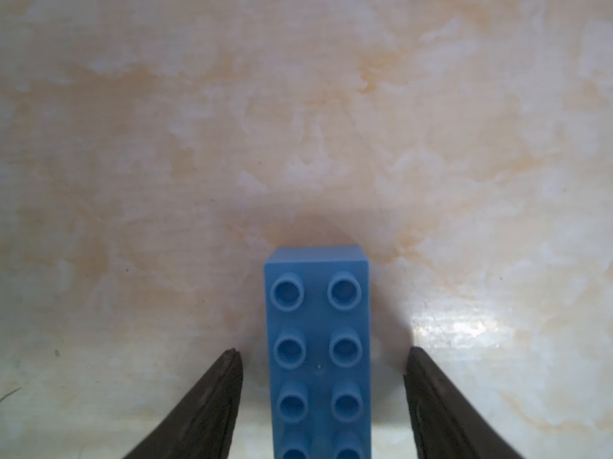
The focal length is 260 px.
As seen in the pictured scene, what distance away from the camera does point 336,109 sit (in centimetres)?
8.6

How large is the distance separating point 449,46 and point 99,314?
0.156 m

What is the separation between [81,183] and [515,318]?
0.165m

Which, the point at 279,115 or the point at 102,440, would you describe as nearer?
the point at 279,115

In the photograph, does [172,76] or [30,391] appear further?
[30,391]

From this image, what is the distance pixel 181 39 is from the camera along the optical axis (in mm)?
87

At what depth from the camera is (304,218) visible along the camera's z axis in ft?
0.304

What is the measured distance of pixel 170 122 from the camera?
9.2cm

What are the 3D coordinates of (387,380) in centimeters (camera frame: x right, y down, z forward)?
(3.1, 5.4, 9.9)

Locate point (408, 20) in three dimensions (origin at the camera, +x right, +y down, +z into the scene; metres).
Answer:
(0.034, -0.064, 0.080)

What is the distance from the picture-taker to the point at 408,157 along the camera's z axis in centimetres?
8.6

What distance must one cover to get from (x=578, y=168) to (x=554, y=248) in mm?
27

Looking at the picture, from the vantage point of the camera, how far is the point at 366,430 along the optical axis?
8.0 centimetres

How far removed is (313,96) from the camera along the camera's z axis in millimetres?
86

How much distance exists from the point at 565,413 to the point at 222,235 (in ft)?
0.471

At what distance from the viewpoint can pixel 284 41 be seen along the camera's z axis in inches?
3.33

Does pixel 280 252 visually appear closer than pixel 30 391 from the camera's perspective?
Yes

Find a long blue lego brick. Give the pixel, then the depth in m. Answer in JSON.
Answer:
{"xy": [316, 349], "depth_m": 0.078}
